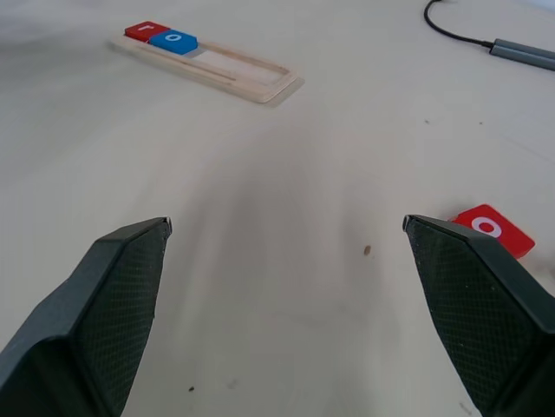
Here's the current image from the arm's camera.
> What's the spatial distance between the spot at pixel (329, 332) and the spot at pixel (472, 234)?
(A) 74 millimetres (B) 50 millimetres
(A)
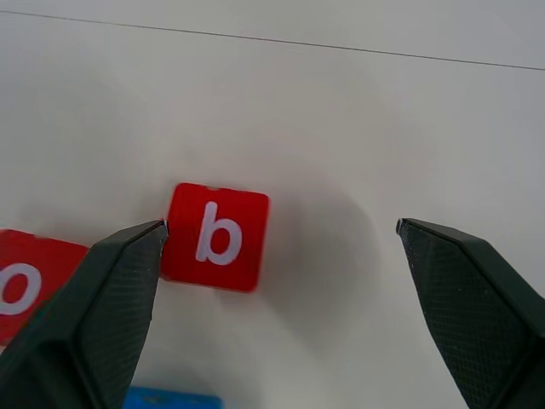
> What's the spatial distance between the spot at pixel (42, 289) and the spot at pixel (314, 161)?
(A) 195 millimetres (B) 95 millimetres
(B)
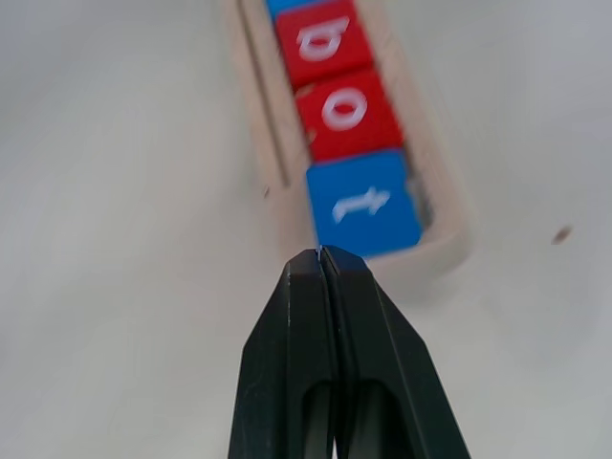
> What's the spatial distance between the spot at pixel (254, 48) and the spot at pixel (432, 165)?
(A) 46 millimetres (B) 256 millimetres (C) 82 millimetres (D) 144 millimetres
(C)
